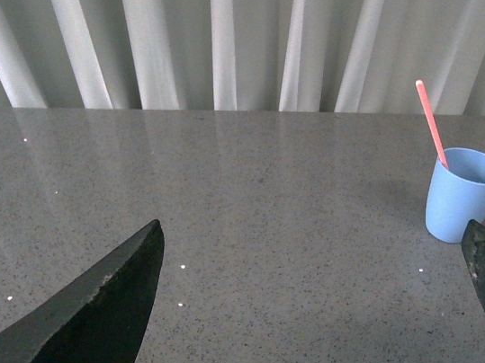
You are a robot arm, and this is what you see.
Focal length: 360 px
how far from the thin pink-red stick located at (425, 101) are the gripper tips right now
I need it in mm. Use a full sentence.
Distance from the claw tips to the thin pink-red stick located at (425, 101) is estimated at 304 mm.
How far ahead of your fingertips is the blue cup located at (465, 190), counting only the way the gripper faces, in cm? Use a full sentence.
Looking down the gripper's axis, the fingertips are behind the blue cup located at (465, 190) by 24.1 cm.
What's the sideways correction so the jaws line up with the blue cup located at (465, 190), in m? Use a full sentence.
The left-right offset of the blue cup located at (465, 190) with respect to the end effector is 0.198 m right.
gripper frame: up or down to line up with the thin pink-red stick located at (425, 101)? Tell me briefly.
Go down.
